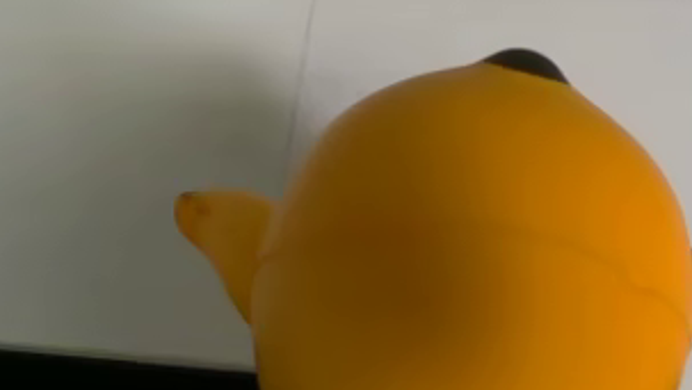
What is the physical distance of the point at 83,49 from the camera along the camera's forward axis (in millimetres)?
248

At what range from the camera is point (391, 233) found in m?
0.070

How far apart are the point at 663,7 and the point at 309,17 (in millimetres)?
117

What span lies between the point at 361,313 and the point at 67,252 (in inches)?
6.82

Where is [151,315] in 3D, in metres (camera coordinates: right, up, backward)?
(-0.053, -0.034, -0.212)

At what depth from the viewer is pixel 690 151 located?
21.5cm

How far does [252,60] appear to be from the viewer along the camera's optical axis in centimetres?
24.1

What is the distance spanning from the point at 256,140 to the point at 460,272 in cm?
17.0

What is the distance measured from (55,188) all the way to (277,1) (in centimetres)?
9.1

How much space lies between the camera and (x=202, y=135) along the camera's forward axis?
232mm

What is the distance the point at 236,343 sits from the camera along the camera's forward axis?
207 millimetres

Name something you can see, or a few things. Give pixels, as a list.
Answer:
- orange rubber toy (471,313)

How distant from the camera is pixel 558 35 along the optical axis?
23.5 centimetres

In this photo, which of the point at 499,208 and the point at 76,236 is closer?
the point at 499,208

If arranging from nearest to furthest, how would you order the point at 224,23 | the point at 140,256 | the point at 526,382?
the point at 526,382 < the point at 140,256 < the point at 224,23

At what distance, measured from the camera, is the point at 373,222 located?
71 mm

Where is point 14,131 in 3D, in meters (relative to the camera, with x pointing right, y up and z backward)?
(-0.102, 0.020, -0.238)

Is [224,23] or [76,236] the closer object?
[76,236]
